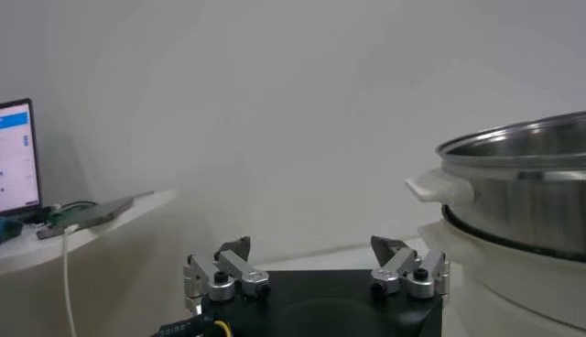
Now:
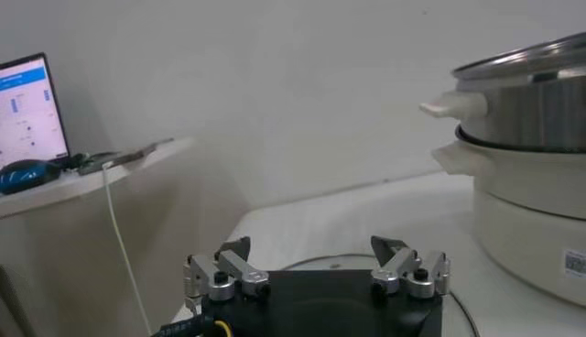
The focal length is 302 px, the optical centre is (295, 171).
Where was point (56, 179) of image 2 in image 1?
[16, 238]
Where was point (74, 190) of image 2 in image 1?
[26, 261]
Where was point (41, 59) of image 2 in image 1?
[26, 105]
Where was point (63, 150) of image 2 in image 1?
[34, 198]
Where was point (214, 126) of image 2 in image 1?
[198, 179]
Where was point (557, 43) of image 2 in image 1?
[538, 123]
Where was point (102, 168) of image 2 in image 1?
[64, 233]
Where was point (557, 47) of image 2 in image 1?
[537, 126]
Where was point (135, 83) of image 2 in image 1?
[121, 132]
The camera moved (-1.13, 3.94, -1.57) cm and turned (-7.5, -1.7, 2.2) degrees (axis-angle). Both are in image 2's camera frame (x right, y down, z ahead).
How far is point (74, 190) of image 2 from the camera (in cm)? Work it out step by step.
In image 1: (26, 261)
Lens distortion: small
With the camera's turn undone = (26, 261) rotated by (7.5, 1.7, -2.2) degrees = (52, 227)
Parallax in y = 227 − 190 = 37 px
Pixels from centre = 227 − 171 = 56 px
Depth = (focal length × move down − pixels from centre × move ahead) ÷ parallax = (302 × 3.94 − 56 × (-1.57)) ÷ 37 = (1189.88 − (-87.92)) ÷ 37 = 1277.8 ÷ 37 = 34.5 cm
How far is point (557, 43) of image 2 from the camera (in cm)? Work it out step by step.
In image 1: (538, 123)
Lens distortion: small
With the camera's turn undone = (538, 123) rotated by (7.5, 1.7, -2.2) degrees = (559, 69)
Parallax in y = 69 − 43 = 26 px
Pixels from centre = 69 − 171 = -102 px
Depth = (focal length × move down − pixels from centre × move ahead) ÷ parallax = (302 × 3.94 − (-102) × (-1.57)) ÷ 26 = (1189.88 − 160.14) ÷ 26 = 1029.74 ÷ 26 = 39.6 cm
